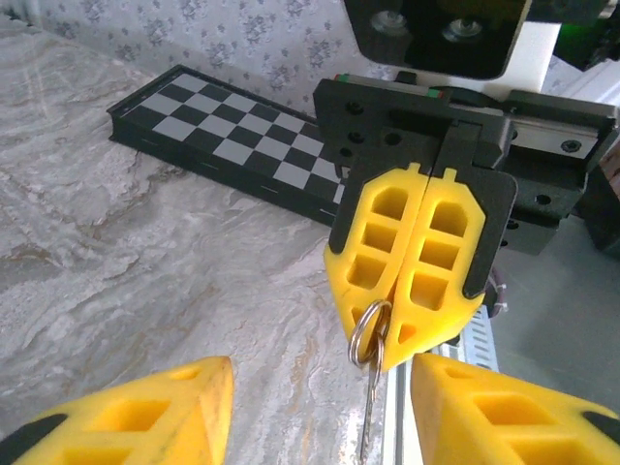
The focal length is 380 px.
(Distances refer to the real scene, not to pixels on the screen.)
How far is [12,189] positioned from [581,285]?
744 mm

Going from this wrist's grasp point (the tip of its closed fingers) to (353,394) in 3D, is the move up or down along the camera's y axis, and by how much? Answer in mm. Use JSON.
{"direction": "down", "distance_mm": 113}

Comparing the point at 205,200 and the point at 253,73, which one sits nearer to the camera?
the point at 205,200

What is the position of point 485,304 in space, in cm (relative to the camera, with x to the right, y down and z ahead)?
(21.7, 9.1, 48.0)

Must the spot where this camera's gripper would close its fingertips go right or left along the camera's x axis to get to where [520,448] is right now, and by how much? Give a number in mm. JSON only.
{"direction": "right", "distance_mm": 29}

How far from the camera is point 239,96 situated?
22.64 inches

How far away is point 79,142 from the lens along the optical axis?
46.7 cm

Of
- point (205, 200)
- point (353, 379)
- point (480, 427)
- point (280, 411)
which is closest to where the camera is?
point (480, 427)

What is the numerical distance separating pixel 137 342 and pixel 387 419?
0.230m

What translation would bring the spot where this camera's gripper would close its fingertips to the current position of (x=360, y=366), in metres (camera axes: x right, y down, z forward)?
(0.013, 0.007, 0.027)

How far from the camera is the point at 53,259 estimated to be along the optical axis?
0.350m

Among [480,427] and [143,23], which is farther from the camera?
[143,23]

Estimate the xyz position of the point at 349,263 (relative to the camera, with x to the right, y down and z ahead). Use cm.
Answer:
(1.1, 1.0, 12.2)

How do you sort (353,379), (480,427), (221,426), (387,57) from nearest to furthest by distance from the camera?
(480,427), (221,426), (387,57), (353,379)

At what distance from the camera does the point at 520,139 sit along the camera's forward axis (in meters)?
0.133

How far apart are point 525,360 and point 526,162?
0.375m

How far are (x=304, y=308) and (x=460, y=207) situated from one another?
0.973ft

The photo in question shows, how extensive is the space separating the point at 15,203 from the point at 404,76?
1.348 ft

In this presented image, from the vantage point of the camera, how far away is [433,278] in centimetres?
11.6

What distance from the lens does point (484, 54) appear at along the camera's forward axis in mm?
102

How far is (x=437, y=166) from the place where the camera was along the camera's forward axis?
0.397 ft

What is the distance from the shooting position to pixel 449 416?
0.067 m

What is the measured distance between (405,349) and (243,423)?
0.237 meters

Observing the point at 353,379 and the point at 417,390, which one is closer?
the point at 417,390

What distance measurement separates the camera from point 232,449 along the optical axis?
287 millimetres

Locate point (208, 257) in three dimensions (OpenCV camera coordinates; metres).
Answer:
(-0.113, 0.026, 0.405)

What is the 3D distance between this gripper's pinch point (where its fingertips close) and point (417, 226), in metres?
0.055
